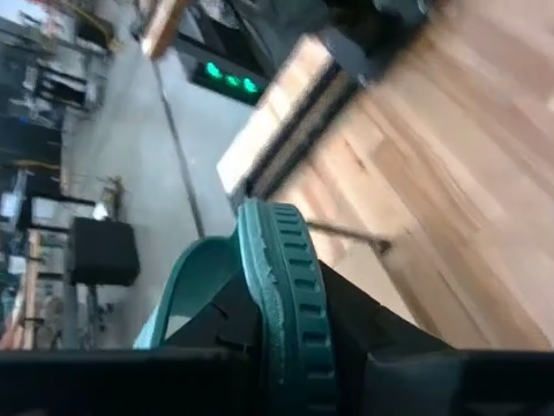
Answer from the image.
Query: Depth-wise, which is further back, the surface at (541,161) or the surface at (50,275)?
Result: the surface at (50,275)
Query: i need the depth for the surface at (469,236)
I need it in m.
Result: about 0.40 m
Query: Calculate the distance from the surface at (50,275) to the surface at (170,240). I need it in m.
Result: about 1.39 m
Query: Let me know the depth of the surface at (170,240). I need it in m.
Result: about 3.08 m
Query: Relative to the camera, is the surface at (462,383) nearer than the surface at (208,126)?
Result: yes
